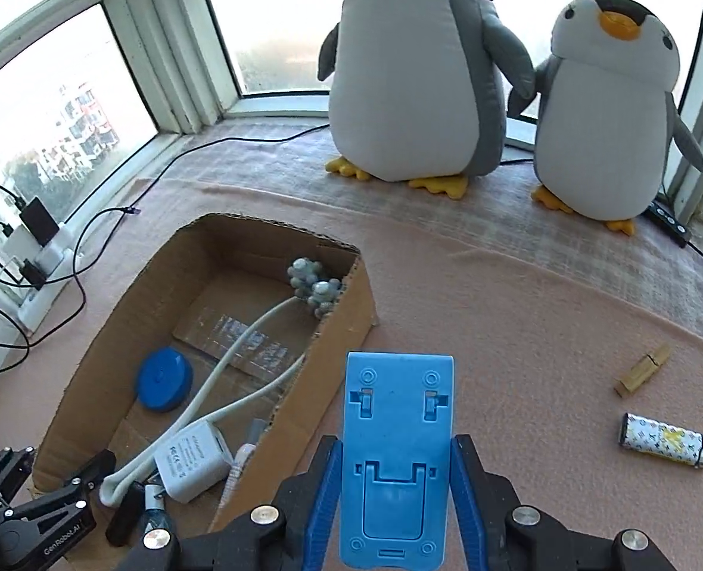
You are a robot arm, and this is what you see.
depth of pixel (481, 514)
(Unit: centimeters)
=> 6.9 cm
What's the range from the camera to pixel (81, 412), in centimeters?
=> 21.7 cm
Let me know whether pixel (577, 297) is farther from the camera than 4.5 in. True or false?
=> true
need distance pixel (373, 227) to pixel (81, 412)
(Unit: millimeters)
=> 288 mm
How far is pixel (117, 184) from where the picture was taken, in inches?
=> 19.9 in
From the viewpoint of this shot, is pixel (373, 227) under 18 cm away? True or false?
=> false
